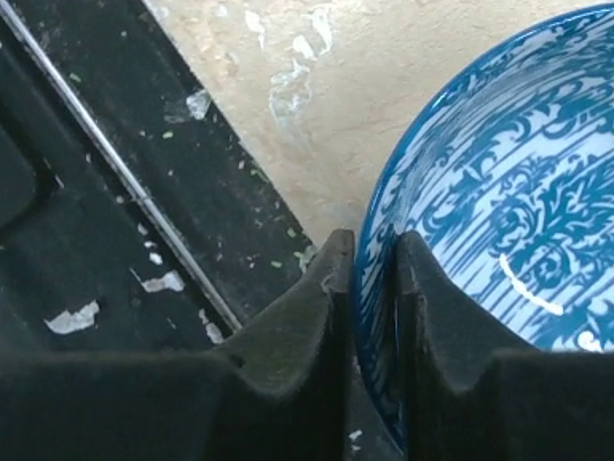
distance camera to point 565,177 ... 15.7 cm.
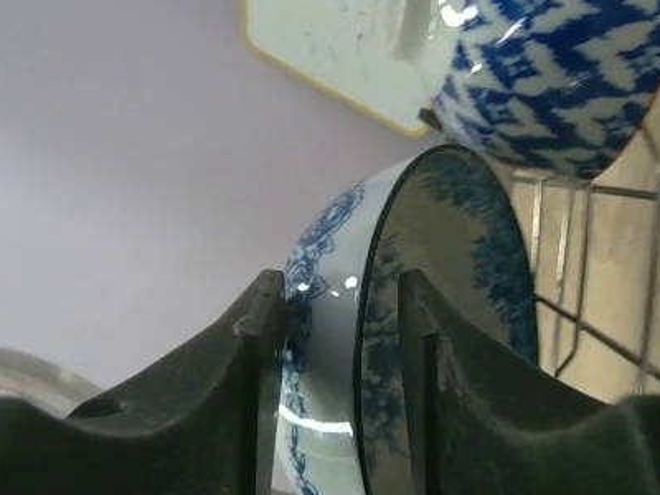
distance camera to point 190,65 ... 66.2 cm.
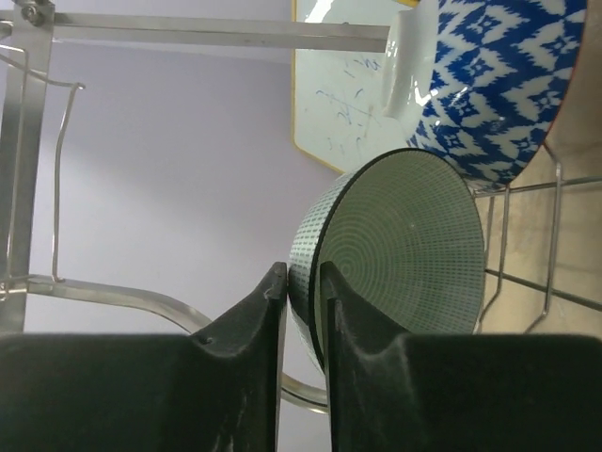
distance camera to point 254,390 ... 6.3 cm.
